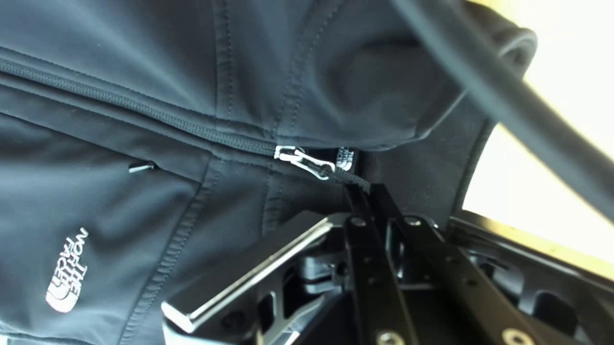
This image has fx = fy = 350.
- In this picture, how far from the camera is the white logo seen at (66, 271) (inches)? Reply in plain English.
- Relative to the camera, the white logo seen at (66, 271) sits at a depth of 8.3 in.
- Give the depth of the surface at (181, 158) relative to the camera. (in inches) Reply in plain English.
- In camera coordinates, the surface at (181, 158) has a depth of 7.5 in.
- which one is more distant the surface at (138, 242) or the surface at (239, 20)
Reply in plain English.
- Of the surface at (138, 242) and the surface at (239, 20), the one with the larger depth is the surface at (138, 242).
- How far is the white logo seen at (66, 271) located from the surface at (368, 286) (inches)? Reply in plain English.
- As the crow flies, the white logo seen at (66, 271) to the surface at (368, 286) is 8.1 in.
